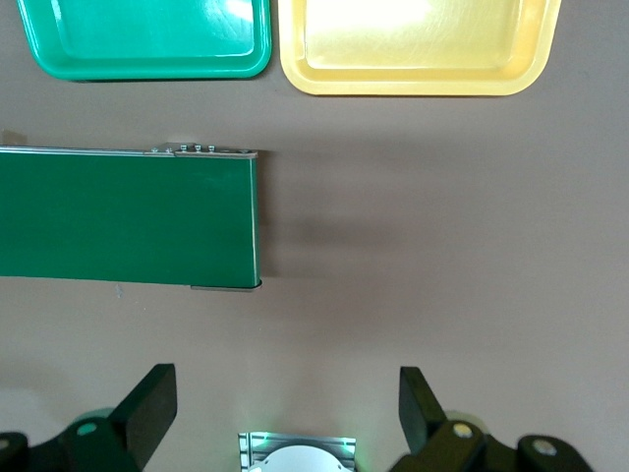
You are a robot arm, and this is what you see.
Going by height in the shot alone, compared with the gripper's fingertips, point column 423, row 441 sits lower.
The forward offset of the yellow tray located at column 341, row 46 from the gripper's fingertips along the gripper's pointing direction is 26.3 cm.
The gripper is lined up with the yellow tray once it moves 3.9 cm right and 23.2 cm up.
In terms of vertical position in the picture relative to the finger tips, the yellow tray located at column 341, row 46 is further up.
